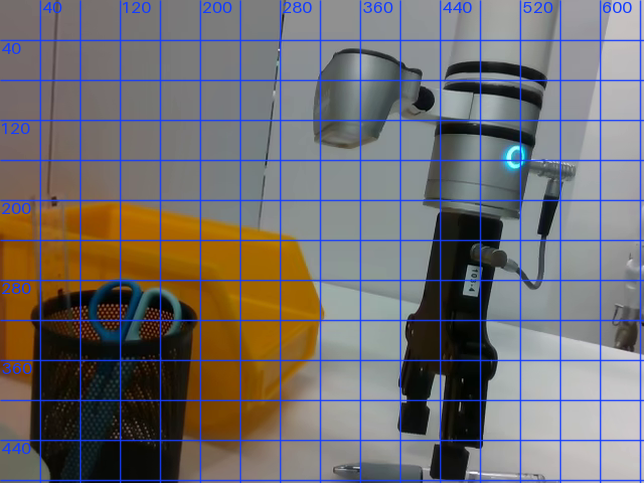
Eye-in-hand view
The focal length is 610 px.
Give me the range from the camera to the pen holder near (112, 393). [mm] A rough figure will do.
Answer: ~299 millimeters
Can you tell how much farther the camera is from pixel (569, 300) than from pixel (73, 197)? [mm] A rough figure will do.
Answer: ~1834 millimeters
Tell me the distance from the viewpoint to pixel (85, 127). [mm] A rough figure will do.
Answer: ~512 millimeters
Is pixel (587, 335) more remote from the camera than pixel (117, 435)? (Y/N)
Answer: Y
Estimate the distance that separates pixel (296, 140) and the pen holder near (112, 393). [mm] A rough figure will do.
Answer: ~584 millimeters
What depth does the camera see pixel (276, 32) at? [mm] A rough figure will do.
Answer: ~804 millimeters
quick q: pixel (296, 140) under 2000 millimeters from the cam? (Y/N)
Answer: Y
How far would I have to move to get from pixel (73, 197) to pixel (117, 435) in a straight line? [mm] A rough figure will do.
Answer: ~268 millimeters
